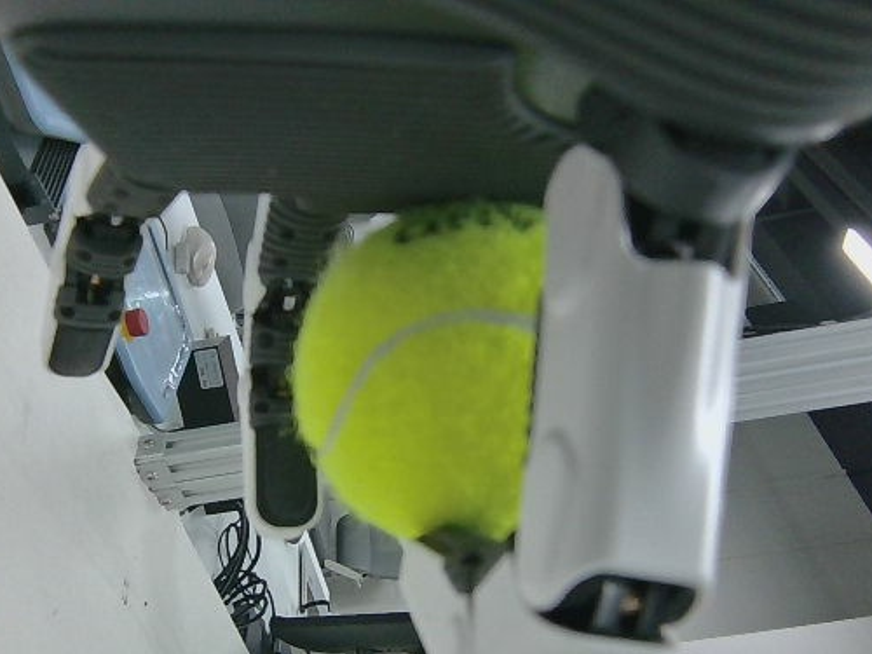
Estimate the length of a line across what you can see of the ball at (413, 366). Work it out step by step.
True size ≈ 4.7 cm
Edges: (398, 535), (428, 205)
Apparent size = √((428 - 398)² + (535 - 205)²) = 331 px
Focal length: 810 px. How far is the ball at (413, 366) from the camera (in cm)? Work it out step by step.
Distance from the camera = focal length × true size / apparent size = 810 × 4.7 / 331 = 11.5 cm
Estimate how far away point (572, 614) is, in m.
0.083
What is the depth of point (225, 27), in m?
0.080
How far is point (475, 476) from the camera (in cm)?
11.1
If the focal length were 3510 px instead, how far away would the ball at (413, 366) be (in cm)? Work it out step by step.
Distance from the camera = focal length × true size / apparent size = 3510 × 4.7 / 331 = 49.8 cm
